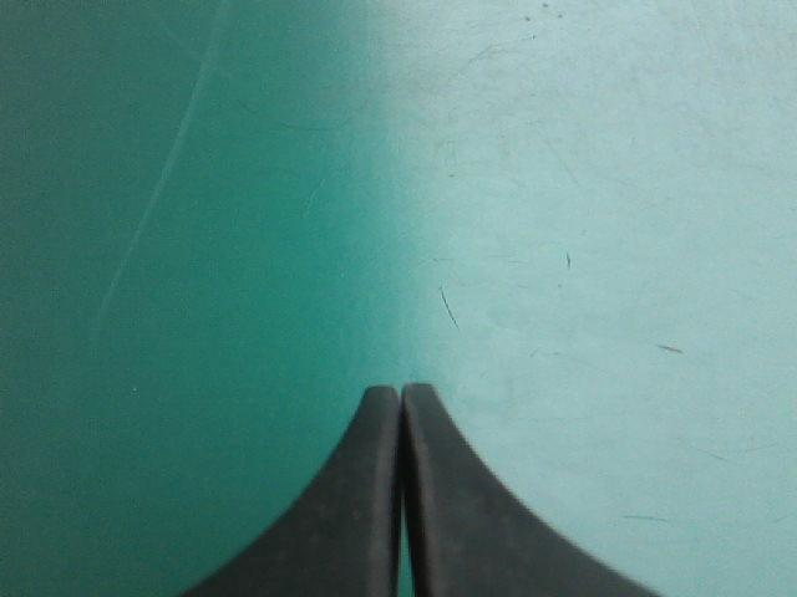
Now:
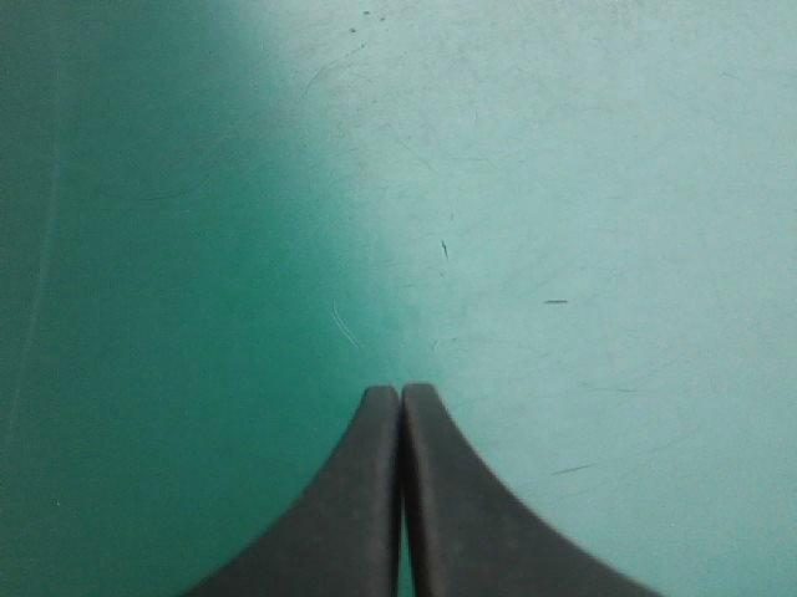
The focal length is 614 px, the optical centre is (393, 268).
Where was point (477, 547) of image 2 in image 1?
on the gripper
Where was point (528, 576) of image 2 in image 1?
on the gripper
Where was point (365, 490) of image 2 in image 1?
on the gripper
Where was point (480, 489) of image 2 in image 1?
on the gripper
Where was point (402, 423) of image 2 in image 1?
on the gripper
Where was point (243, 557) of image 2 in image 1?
on the gripper
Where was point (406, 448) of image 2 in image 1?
on the gripper
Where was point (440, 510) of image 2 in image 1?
on the gripper
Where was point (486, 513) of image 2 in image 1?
on the gripper
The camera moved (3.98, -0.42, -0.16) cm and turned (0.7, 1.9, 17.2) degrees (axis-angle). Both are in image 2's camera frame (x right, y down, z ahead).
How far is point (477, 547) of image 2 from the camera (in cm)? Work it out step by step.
In image 1: it moves with the camera, so can't triangulate
Depth by eye: about 6.6 cm
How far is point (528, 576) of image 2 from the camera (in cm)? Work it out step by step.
In image 1: it moves with the camera, so can't triangulate
Depth by eye: about 6.0 cm
